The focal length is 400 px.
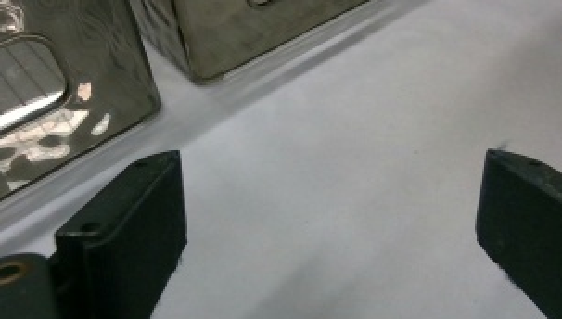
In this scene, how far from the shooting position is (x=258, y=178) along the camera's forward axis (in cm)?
17.0

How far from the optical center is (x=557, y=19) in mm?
239

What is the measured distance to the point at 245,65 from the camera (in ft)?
0.719

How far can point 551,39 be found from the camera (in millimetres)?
226

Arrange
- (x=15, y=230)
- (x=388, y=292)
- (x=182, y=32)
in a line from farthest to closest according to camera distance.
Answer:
(x=182, y=32), (x=15, y=230), (x=388, y=292)

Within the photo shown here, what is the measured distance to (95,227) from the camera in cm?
6.8

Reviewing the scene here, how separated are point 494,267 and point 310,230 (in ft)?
0.218

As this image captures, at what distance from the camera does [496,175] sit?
79 mm

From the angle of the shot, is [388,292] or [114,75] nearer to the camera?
[388,292]

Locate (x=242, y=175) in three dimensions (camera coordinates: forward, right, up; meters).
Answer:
(0.172, -0.016, -0.006)

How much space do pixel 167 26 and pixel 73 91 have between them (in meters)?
0.058

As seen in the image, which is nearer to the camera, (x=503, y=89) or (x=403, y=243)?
(x=403, y=243)

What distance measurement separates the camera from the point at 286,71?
216 millimetres

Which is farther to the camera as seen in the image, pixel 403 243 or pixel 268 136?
pixel 268 136

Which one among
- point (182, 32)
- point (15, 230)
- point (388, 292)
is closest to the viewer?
point (388, 292)

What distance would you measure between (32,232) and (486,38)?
249 mm

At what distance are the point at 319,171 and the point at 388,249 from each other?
44 mm

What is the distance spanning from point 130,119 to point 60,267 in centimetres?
12.7

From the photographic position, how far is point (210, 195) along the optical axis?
166mm

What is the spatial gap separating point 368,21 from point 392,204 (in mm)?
134

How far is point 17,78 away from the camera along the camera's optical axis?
0.212 meters

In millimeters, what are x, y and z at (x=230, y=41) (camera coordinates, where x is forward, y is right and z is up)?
(199, -25, 59)

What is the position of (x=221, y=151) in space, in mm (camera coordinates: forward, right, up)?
(181, -26, 4)
